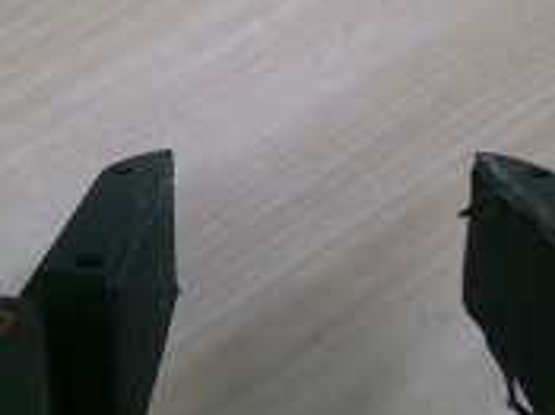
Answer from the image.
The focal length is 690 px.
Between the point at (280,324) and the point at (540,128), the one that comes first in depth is the point at (280,324).
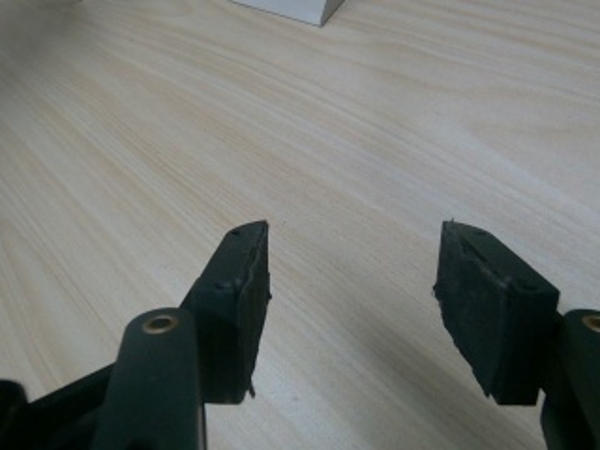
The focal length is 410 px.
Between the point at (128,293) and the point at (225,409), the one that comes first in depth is the point at (225,409).
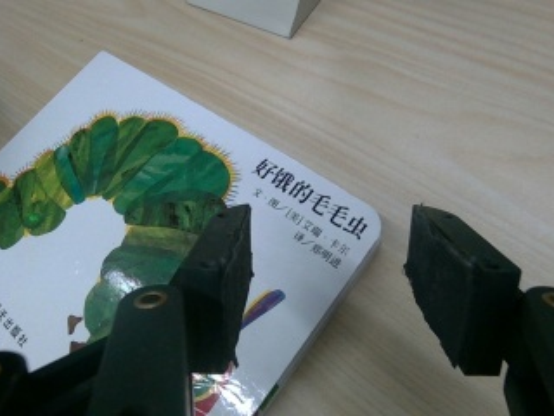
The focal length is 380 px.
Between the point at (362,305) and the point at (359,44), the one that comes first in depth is the point at (362,305).
